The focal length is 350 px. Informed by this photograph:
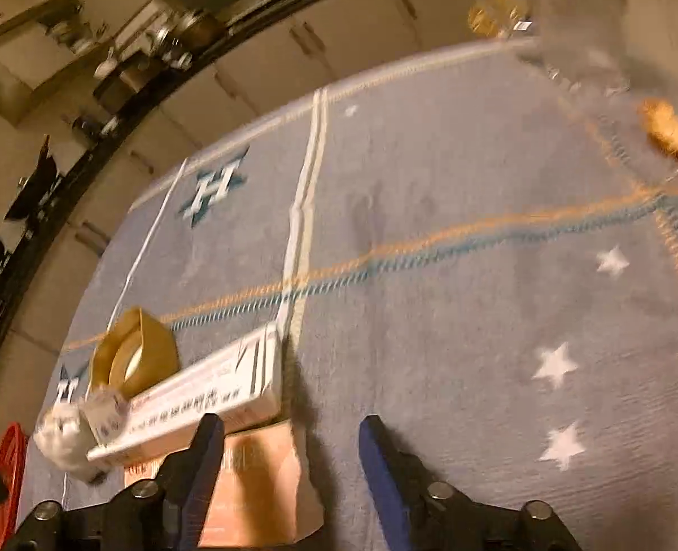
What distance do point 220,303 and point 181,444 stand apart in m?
0.101

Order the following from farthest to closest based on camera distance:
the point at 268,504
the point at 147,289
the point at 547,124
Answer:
the point at 147,289, the point at 547,124, the point at 268,504

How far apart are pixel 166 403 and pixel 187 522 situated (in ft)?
0.298

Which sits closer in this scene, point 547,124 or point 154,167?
point 547,124

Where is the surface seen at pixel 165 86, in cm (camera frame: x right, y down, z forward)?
(-74.3, -91.4, 127.9)

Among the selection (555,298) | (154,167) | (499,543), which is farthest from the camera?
(154,167)

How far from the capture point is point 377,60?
113.8 cm

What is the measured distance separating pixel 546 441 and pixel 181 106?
165.2 cm

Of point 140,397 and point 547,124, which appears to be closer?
point 140,397

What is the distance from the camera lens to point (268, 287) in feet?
0.650

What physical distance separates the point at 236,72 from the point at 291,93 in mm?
241

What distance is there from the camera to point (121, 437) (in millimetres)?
132

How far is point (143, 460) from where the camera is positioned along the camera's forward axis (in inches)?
5.11

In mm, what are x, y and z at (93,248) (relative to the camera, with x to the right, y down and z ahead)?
(-789, -120, 925)

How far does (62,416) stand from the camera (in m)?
0.156

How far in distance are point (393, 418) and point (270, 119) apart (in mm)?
354

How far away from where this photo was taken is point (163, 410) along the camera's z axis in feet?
0.446

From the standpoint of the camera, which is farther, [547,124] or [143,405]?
[547,124]

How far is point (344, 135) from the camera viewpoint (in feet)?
0.869

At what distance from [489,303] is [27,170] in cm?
186.8

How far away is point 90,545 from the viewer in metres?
0.045

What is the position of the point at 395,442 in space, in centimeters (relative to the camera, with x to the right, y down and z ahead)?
(2.2, 6.0, 11.6)

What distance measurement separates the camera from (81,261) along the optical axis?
0.873m
